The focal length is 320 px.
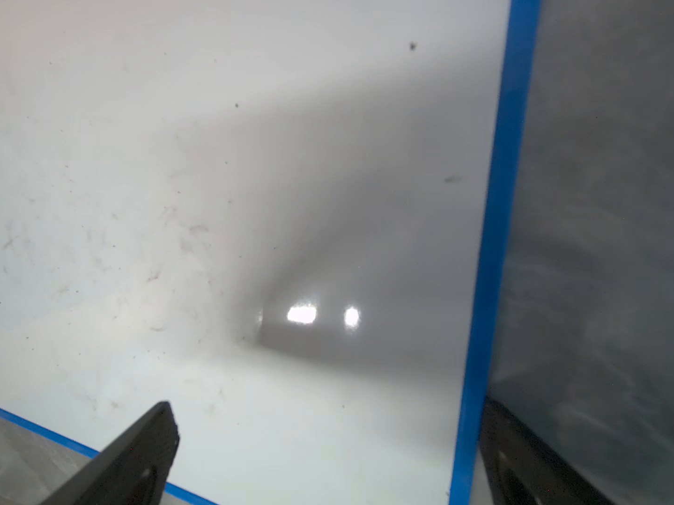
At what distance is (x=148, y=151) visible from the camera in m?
0.111

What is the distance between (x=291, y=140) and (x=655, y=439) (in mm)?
125

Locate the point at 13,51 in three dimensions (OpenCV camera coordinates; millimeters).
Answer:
(-129, -75, 118)

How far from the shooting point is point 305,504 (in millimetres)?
137

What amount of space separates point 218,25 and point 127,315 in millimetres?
117

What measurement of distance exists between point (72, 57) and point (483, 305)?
0.161m

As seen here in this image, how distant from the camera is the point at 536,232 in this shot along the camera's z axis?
0.082 meters

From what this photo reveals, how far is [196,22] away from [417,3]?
0.065 m

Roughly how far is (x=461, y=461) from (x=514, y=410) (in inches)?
1.01

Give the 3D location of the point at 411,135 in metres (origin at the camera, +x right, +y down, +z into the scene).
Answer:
(0.020, -0.030, 0.084)

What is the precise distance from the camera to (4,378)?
0.190 m

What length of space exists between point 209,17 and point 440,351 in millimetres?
117

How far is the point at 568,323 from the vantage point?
86 millimetres

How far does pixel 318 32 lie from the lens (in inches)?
3.28

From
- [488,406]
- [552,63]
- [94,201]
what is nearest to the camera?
[552,63]

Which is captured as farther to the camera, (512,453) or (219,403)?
(219,403)

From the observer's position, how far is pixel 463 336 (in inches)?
3.77

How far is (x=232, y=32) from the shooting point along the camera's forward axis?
3.55 inches

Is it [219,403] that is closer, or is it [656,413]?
[656,413]

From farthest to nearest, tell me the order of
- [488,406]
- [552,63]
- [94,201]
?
1. [94,201]
2. [488,406]
3. [552,63]

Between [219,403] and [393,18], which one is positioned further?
[219,403]

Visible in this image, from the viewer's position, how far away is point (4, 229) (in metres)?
0.151

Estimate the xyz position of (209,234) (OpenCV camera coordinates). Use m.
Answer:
(-0.046, -0.006, 0.113)
